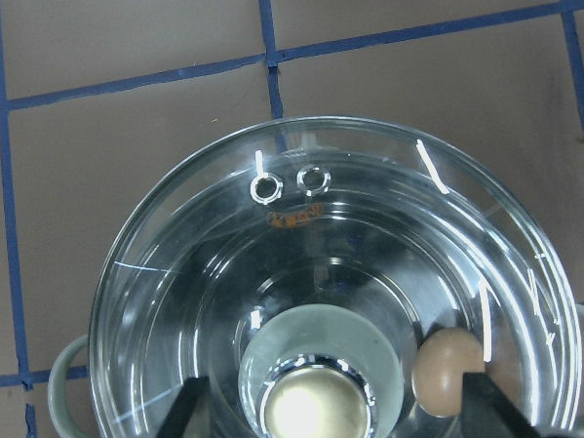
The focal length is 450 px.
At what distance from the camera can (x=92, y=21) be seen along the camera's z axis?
405 millimetres

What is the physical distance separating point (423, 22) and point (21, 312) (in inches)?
16.40

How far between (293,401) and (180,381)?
10.5cm

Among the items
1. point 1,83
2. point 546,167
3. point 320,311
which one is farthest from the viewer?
point 1,83

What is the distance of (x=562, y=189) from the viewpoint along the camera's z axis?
34.9 cm

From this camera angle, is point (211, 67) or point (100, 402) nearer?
point (100, 402)

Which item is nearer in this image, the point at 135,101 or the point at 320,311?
the point at 320,311

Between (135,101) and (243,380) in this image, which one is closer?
(243,380)

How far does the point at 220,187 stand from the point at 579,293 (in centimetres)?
28.7

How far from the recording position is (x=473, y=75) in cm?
36.4

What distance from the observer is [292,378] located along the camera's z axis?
0.166 metres

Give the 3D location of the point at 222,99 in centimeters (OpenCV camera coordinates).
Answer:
(-5.8, -10.1, 38.6)

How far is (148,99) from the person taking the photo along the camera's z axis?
39.3cm

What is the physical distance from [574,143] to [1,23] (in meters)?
0.503

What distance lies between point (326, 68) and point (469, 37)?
0.118m

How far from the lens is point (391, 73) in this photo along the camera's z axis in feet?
1.219

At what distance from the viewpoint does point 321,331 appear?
0.183m

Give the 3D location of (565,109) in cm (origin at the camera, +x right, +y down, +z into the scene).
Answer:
(21.6, -8.6, 35.4)

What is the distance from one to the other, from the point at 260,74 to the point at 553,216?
0.260 metres

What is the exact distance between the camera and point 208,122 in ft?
1.264

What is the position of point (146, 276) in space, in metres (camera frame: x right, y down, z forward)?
(-0.076, 0.030, 0.238)

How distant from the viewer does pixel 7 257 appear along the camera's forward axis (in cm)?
39.6

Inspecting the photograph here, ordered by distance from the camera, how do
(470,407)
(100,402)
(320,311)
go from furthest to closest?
(100,402) → (320,311) → (470,407)
